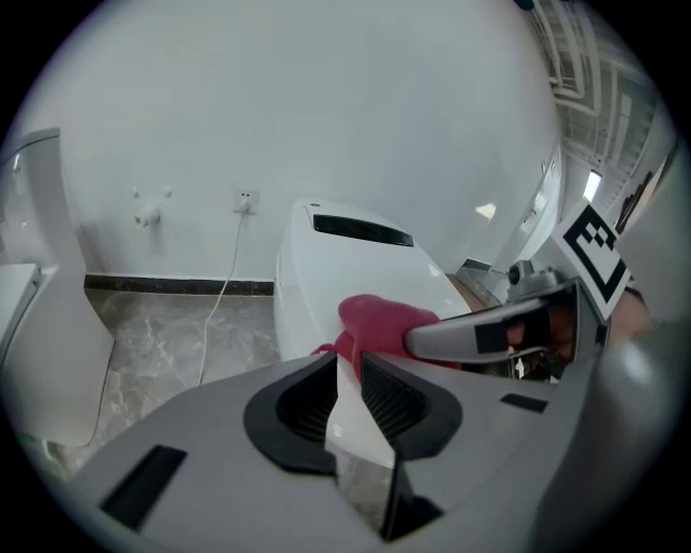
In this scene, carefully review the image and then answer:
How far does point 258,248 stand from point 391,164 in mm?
624

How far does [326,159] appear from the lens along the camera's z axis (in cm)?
48.3

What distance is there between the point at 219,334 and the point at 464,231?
155.6cm

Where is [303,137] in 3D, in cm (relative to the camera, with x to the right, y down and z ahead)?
(-13.6, -44.2, 41.6)

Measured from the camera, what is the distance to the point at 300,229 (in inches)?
11.05

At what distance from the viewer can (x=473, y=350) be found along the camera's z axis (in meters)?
0.087

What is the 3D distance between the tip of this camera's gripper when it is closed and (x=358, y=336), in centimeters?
2.0

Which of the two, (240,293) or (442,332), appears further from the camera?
(240,293)

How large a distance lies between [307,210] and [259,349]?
1.786 feet

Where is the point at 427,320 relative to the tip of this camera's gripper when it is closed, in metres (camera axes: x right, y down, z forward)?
(0.066, -0.013, 0.028)

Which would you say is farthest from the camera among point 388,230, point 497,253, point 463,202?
point 497,253

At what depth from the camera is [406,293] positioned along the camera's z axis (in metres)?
0.276

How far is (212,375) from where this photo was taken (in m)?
0.416

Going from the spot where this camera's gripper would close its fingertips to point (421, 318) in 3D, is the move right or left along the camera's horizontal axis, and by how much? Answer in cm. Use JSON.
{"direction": "right", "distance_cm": 6.1}

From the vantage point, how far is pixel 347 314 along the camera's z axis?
0.158 meters

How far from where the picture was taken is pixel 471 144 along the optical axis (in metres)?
0.584

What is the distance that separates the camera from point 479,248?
128.0cm

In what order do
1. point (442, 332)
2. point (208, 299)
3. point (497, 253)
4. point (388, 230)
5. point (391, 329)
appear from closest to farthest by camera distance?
point (442, 332), point (391, 329), point (388, 230), point (208, 299), point (497, 253)

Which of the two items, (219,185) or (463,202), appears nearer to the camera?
(219,185)

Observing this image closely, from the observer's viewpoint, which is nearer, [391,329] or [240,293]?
[391,329]

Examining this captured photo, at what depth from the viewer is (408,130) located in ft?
1.587

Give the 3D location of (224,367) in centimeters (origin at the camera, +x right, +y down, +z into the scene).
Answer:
(-43.6, 32.6, 45.4)

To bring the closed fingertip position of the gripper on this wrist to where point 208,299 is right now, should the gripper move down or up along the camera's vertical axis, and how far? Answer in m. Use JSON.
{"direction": "down", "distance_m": 0.053}

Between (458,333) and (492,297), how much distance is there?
58.69 inches

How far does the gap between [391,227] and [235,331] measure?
68.8 centimetres

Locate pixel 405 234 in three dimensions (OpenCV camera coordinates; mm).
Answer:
(165, -117, 435)

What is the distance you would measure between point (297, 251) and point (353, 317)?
145 millimetres
